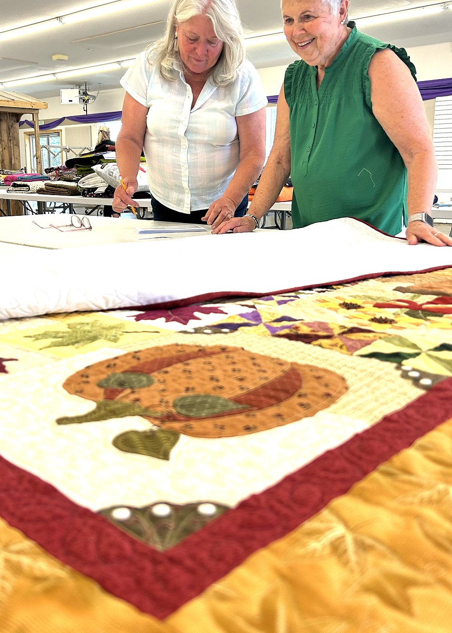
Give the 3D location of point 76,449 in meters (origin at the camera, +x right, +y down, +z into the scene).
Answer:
(-0.10, 0.09, 0.41)

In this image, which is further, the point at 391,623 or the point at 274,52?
the point at 274,52

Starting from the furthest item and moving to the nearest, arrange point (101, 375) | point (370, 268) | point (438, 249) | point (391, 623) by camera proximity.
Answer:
point (438, 249) > point (370, 268) > point (101, 375) > point (391, 623)

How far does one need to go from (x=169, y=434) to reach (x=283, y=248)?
0.77m

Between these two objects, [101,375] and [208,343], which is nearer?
[101,375]

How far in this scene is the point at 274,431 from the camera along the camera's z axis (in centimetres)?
45

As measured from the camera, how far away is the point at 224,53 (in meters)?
1.73

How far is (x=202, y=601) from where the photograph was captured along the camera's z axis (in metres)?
0.28

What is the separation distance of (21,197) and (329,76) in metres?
2.83

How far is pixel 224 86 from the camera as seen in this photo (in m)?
1.75

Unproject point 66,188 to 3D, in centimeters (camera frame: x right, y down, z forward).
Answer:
(-101, -81, 390)

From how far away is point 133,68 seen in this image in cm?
181

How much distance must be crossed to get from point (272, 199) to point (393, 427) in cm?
148

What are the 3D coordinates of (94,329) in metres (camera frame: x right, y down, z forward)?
(-0.16, 0.02, 0.74)

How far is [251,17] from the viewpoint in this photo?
26.0 ft

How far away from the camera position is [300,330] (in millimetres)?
745

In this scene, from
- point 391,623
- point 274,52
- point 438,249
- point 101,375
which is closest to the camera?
point 391,623

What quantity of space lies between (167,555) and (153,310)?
584 millimetres

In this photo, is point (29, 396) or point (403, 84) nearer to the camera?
point (29, 396)

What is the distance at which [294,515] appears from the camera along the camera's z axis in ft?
1.12

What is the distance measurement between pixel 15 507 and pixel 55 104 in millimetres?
17004

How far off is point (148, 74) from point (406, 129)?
0.78 metres

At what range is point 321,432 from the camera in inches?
17.5
